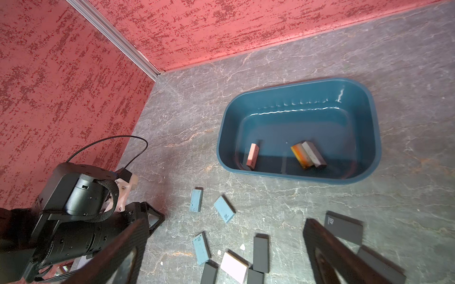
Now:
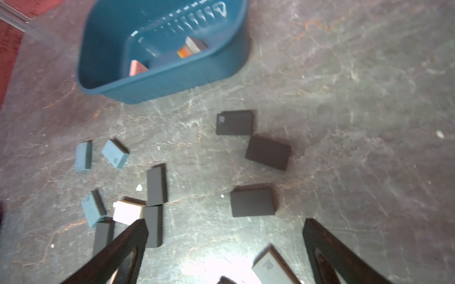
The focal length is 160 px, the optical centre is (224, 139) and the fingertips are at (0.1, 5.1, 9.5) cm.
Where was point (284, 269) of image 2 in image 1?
out of view
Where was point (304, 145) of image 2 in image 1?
[418, 278]
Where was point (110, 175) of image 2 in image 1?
[217, 224]
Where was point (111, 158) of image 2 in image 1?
[222, 213]
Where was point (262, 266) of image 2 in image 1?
out of view
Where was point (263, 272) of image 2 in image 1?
out of view
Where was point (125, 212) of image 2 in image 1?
[233, 267]
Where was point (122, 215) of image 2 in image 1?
[228, 268]
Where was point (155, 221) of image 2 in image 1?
out of view
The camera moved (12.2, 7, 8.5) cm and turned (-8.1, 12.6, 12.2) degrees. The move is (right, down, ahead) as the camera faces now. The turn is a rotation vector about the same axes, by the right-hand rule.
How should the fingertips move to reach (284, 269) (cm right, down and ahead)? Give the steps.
Match in image 1: out of view, so can't triangulate
Depth ≈ 14.6 cm
Right of the camera ≈ 5.5 cm
Down from the camera ≈ 11.2 cm
Offset = (right, down, depth) − fingertips = (5.5, 11.2, 14.6) − (0.1, 5.1, 9.5) = (5.4, 6.1, 5.1) cm
Between the fingers? no
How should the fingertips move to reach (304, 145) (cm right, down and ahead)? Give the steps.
Match in image 1: (418, 278)
Lens distortion: small
Without the rotation = (418, 278) rotated by (8.1, -12.6, -12.2) degrees = (354, 193)
Shift in x = 354 − 304 = 50 px
Pixels from centre = 354 − 224 = 130 px
Depth = (focal length × move right − pixels from centre × move ahead) / shift = (160 × 12.2 − 130 × 8.5) / 50 = (1952 − 1105) / 50 = 847 / 50 = 16.9 cm
Right of the camera = (x − centre x) × depth / focal length = (304 − 224) × 16.9 / 160 = 8.4 cm
Down from the camera = (y − centre y) × depth / focal length = (145 − 139) × 16.9 / 160 = 0.6 cm
Offset = (right, down, depth) − fingertips = (8.4, 0.6, 16.9) − (0.1, 5.1, 9.5) = (8.3, -4.5, 7.4) cm
Between the fingers? no
